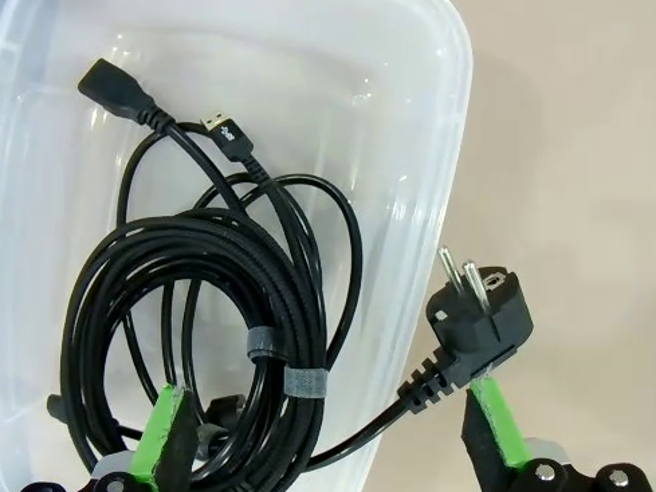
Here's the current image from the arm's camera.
How far from the camera would you say point [585, 77] is? 10.9 in
what is distance between point [388, 488] and point [604, 237] 9.3 in
Which is closer: point [613, 447], point [79, 113]? point [79, 113]
Depth check: is point [388, 488] in front of point [193, 264] from the camera's point of view? no
How far from point [585, 77] is point [345, 216]? 7.3 in
How far is point [613, 447] away from point [79, 113]? 17.9 in
